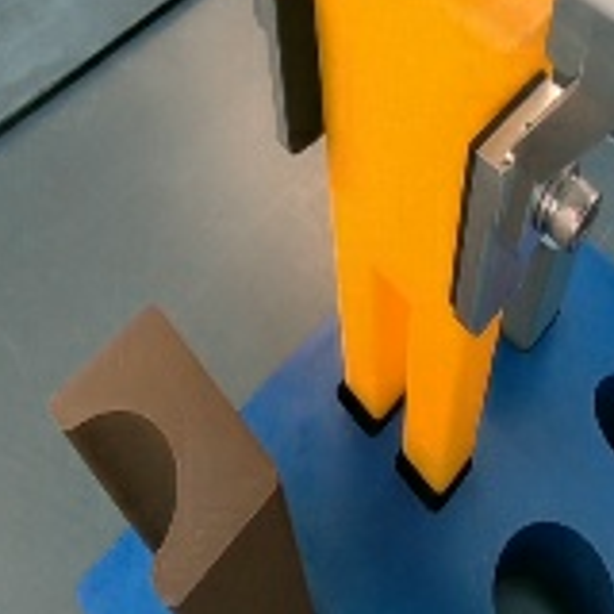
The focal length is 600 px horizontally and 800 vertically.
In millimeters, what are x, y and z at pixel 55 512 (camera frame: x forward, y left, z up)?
(287, 115, -71)

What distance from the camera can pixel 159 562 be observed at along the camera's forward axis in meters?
0.117

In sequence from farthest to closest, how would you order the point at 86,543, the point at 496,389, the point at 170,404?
the point at 86,543
the point at 496,389
the point at 170,404

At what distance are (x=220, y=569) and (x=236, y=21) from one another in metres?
0.371

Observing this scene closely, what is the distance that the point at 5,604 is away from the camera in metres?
0.272

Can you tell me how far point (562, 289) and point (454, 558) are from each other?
0.295 ft

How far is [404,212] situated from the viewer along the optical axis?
0.489 feet

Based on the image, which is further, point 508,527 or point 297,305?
point 297,305

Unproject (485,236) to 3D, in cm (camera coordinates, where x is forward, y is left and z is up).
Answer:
(11.6, -3.5, 1.1)

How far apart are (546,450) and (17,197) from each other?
321 mm

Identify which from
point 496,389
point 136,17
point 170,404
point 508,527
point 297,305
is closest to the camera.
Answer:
point 170,404

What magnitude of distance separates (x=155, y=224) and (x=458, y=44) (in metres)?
0.275

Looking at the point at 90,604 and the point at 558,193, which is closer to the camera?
the point at 558,193

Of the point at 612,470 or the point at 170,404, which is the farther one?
the point at 612,470

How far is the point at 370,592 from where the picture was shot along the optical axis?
0.680 ft

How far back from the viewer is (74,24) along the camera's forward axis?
42.0cm

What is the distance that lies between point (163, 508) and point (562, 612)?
0.561 feet

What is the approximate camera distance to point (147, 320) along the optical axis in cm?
14.1

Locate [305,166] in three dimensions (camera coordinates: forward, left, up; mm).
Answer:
(367, 0, 64)

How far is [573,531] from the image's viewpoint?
208mm

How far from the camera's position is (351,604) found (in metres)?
0.207

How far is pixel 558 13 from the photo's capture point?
9.0 cm
